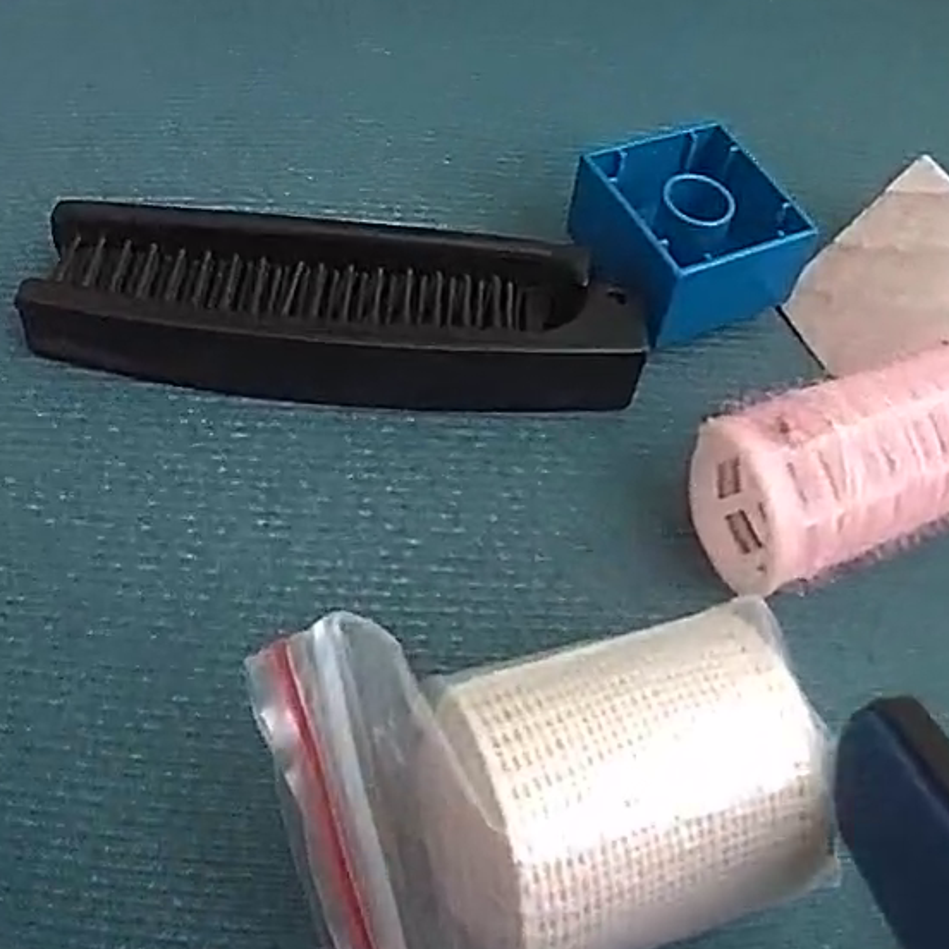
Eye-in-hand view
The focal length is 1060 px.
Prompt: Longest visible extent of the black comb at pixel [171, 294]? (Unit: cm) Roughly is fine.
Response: 10

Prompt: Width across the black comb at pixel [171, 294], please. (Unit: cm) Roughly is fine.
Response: 3

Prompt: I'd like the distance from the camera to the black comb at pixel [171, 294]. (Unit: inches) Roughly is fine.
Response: 7

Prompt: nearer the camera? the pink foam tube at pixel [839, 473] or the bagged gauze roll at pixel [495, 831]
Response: bagged gauze roll

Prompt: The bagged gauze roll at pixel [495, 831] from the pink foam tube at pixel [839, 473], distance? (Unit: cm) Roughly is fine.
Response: 7

